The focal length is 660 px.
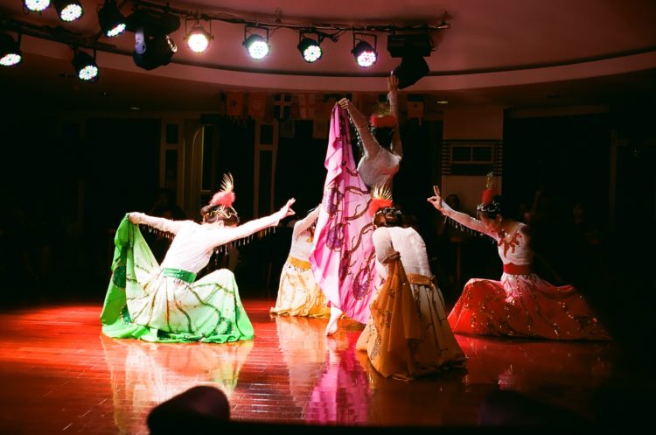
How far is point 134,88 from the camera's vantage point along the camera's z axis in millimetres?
9039

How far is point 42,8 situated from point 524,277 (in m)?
4.86

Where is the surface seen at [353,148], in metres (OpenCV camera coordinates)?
(0.39, -1.04, 9.84)

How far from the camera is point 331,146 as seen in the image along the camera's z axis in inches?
220

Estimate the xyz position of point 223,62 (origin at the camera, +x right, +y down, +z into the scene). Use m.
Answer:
(-1.33, -1.96, 8.31)

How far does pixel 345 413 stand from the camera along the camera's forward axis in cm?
338

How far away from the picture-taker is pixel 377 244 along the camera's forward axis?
4332mm

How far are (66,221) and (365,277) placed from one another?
7879 millimetres

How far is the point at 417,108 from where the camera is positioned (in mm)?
8797

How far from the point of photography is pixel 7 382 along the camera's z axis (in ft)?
12.7

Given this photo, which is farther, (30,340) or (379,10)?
(379,10)

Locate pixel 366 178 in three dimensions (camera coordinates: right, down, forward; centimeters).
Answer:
(34, -34, 565)

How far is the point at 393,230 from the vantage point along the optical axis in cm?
449

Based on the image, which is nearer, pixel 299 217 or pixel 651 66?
pixel 651 66

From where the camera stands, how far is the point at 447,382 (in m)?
4.11

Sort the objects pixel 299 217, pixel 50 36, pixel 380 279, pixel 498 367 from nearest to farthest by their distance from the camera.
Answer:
pixel 498 367
pixel 380 279
pixel 50 36
pixel 299 217

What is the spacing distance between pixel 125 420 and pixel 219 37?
557cm

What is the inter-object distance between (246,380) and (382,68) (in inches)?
216

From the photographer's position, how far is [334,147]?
221 inches

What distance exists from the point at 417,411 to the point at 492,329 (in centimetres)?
251

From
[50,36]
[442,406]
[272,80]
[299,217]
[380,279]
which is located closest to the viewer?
[442,406]

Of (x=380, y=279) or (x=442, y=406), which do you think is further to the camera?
(x=380, y=279)

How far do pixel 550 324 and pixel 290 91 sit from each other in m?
4.80
